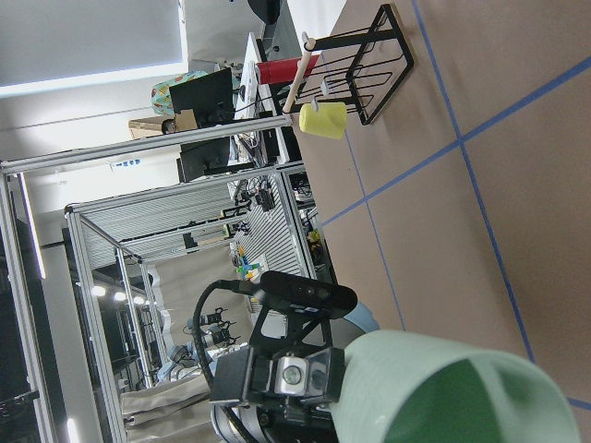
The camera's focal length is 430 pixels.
Judging by eye, the spot at [367, 81] is nine hundred five millimetres from the camera.
Judging by eye, the spot at [580, 400] is five hundred sixty-seven millimetres from the camera.
Judging by eye, the spot at [240, 389] is two hundred sixty-nine millimetres from the camera.
Judging by eye, the spot at [182, 418] is one thousand eight hundred twenty-six millimetres from the camera.
Judging by eye, the spot at [287, 283] is three hundred thirty-eight millimetres from the camera.
Judging by eye, the spot at [544, 139] is five hundred twenty-six millimetres from the camera.
The range from the camera to the spot at [381, 410] is one hundred eighty-five millimetres.
